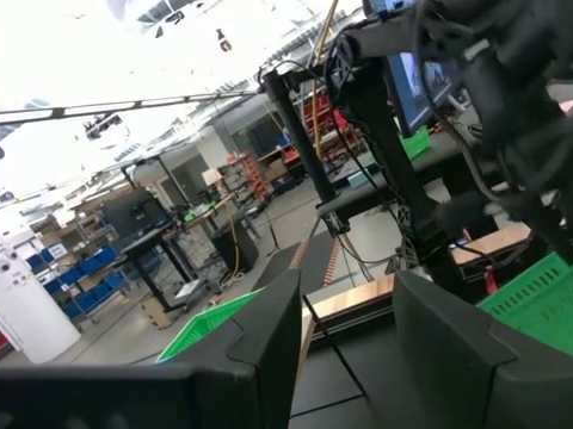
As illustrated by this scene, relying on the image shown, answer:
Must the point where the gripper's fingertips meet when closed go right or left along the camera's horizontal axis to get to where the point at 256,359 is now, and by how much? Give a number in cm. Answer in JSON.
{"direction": "left", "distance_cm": 2.3}

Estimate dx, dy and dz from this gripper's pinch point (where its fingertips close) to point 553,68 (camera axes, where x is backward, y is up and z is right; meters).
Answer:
(-0.158, 0.127, 0.176)

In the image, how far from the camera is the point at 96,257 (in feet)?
16.30

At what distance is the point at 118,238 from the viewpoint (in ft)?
12.96

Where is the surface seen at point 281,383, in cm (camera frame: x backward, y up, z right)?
(-7.5, -3.3, -0.1)

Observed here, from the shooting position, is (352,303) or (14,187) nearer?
(352,303)

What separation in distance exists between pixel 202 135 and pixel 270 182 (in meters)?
1.08

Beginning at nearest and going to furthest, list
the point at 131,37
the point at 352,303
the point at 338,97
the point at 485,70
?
the point at 485,70, the point at 338,97, the point at 352,303, the point at 131,37

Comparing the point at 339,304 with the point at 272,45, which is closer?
the point at 339,304

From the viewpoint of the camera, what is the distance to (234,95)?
16.654 ft

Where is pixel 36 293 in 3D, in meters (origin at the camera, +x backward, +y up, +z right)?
(-4.592, -0.911, -2.853)

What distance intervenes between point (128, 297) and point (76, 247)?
878 mm

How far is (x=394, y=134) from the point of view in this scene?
0.59m

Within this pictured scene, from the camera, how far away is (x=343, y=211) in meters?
1.06

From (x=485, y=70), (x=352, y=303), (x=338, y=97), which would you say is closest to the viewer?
(x=485, y=70)

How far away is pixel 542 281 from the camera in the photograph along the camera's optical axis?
36.2cm

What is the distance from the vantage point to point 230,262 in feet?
13.38

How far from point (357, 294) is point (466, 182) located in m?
0.47

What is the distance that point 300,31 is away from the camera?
4.64m

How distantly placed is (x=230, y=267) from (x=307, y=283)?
4.347ft

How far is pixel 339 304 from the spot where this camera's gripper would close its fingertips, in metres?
0.75

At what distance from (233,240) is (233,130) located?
179.7 cm

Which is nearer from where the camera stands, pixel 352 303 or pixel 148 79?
pixel 352 303

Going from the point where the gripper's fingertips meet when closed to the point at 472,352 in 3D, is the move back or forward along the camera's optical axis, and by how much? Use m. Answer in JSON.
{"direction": "back", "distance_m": 0.047}

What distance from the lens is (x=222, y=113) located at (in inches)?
202.80

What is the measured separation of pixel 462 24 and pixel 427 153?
2.582 ft

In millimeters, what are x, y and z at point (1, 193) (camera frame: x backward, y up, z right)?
(-4583, 235, -3216)
